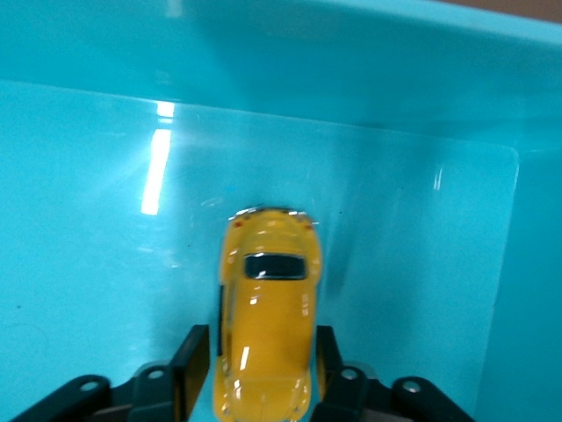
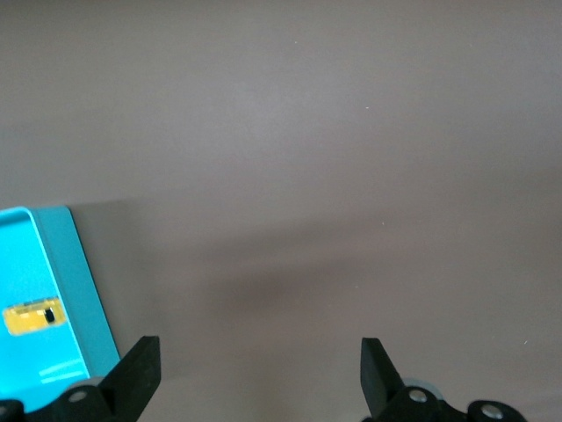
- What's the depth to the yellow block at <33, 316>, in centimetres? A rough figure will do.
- 55cm.
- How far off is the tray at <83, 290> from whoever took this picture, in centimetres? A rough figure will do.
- 55cm.
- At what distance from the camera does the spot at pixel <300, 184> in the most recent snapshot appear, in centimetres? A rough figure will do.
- 57cm.
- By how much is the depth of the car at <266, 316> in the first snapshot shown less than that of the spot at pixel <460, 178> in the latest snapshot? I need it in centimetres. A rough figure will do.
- 44cm.
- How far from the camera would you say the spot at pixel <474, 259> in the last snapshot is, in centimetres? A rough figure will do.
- 60cm.
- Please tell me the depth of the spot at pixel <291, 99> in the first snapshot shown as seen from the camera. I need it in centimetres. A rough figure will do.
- 14cm.
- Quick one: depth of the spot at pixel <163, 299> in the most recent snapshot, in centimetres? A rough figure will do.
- 59cm.
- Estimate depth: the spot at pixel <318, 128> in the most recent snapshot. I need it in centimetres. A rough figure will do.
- 55cm.
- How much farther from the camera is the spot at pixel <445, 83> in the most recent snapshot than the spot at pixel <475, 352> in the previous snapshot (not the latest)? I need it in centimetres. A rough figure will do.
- 35cm.
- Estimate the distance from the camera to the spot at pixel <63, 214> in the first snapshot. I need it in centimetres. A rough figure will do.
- 16cm.
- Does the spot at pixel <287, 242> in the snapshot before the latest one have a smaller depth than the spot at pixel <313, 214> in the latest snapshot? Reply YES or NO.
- YES.
